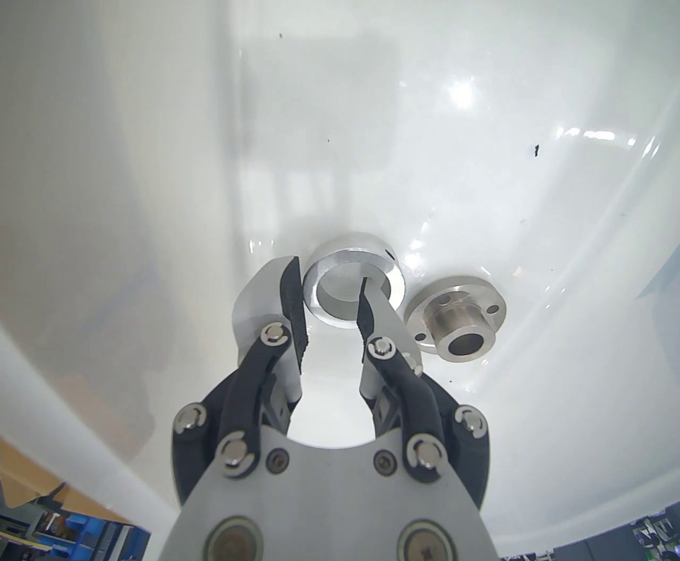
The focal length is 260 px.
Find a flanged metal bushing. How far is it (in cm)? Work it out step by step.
Position in the image: (457, 319)
Edge pixels: (413, 298), (495, 333)
Span in pixels = sqrt((495 - 413)^2 + (333 - 298)^2) = 89 px
Real span: about 4.5 cm
Distance = focal length * real span / span in pixels = 260 * 4.5 / 89 = 13.1 cm
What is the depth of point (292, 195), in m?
0.113
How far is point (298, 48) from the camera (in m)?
0.083
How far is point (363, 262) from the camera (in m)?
0.119
